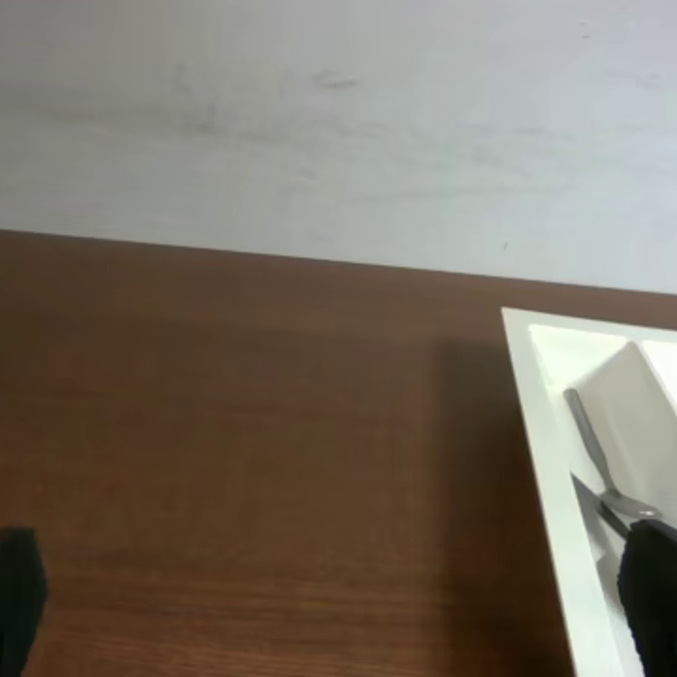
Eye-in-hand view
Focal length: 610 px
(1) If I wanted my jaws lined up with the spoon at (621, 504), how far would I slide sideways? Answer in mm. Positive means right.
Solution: +161
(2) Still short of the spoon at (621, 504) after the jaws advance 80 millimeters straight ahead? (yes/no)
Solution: yes
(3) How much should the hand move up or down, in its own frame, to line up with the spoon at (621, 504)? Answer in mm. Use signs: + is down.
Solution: +163
